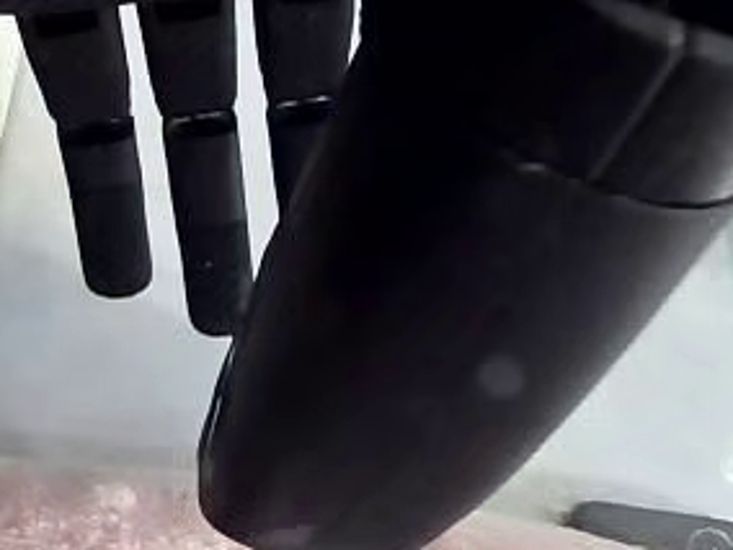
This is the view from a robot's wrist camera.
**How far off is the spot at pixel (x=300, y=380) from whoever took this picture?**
7.0 centimeters

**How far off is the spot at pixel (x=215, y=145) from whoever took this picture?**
13.7 centimeters

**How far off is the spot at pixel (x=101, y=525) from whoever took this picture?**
18.2 centimeters

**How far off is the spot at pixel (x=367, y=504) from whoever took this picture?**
7.4 centimeters

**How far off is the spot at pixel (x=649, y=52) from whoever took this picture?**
4.9 centimeters

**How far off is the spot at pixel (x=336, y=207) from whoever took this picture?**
6.2 centimeters

